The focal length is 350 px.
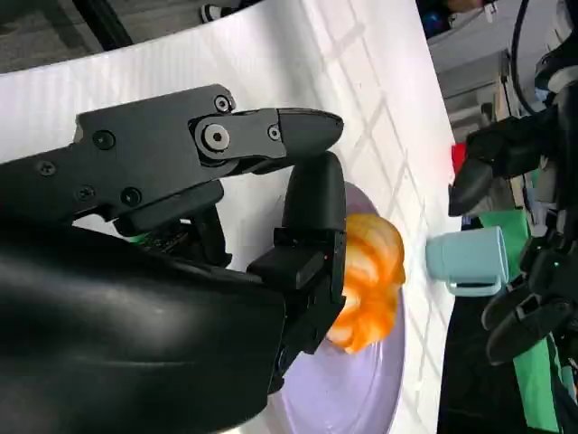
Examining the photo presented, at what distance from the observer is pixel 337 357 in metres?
0.285

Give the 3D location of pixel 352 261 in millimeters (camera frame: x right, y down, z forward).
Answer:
(47, 34, 260)

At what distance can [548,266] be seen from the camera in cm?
21.0

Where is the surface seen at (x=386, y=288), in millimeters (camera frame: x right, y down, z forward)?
(77, 58, 278)

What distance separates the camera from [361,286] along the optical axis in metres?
0.261

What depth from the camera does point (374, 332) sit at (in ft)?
0.886

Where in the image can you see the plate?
(361, 390)

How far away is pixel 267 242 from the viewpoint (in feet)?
0.802

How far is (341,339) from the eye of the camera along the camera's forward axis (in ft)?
0.865

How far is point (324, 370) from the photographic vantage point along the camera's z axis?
26.9 centimetres

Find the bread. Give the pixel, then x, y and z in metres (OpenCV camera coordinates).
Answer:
(366, 281), at (0.057, 0.049, 0.262)

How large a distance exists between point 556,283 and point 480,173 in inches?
3.25

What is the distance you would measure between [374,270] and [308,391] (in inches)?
3.87

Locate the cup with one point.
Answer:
[465,258]

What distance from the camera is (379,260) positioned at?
269 millimetres

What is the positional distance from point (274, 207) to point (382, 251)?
0.091 meters
